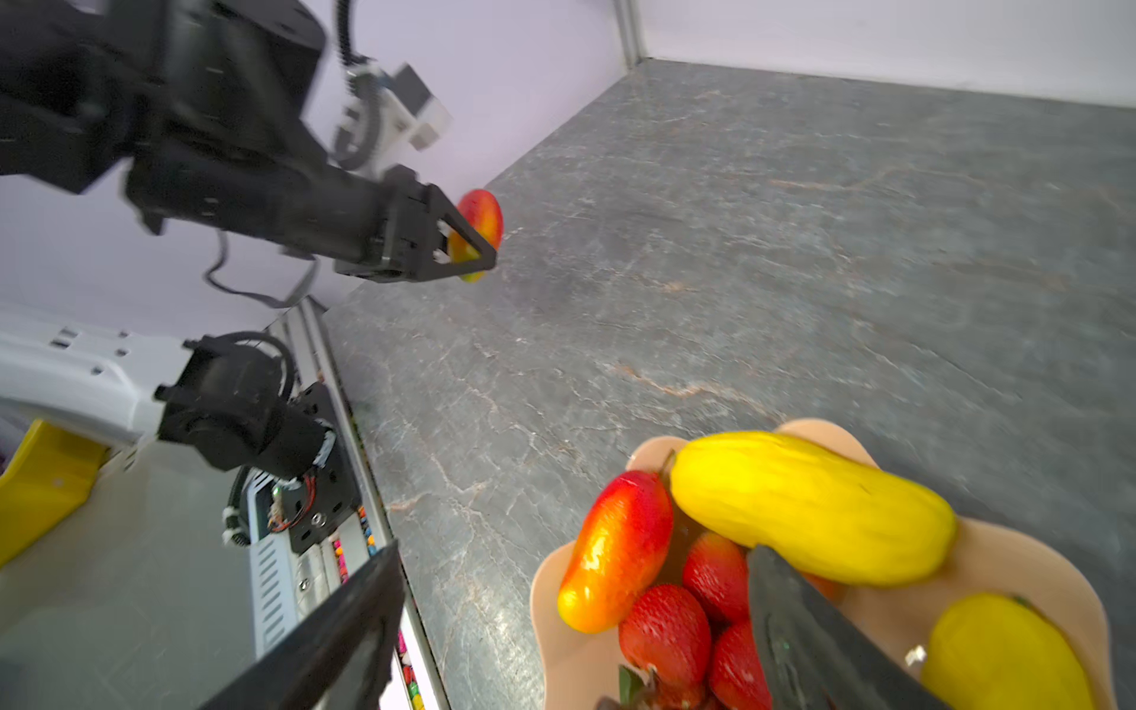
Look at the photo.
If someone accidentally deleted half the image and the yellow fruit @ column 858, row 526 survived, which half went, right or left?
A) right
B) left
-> B
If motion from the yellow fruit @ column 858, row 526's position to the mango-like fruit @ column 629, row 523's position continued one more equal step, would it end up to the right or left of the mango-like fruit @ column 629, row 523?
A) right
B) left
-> B
